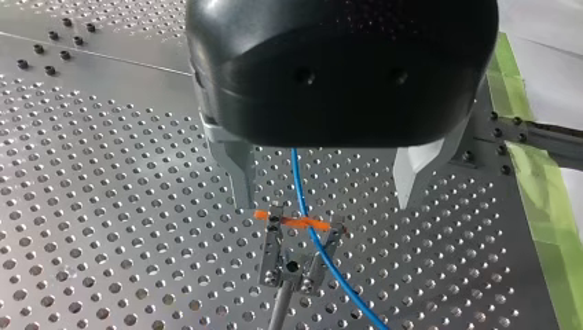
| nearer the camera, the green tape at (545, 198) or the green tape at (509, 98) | the green tape at (545, 198) |
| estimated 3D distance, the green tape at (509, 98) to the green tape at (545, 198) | 168 mm |
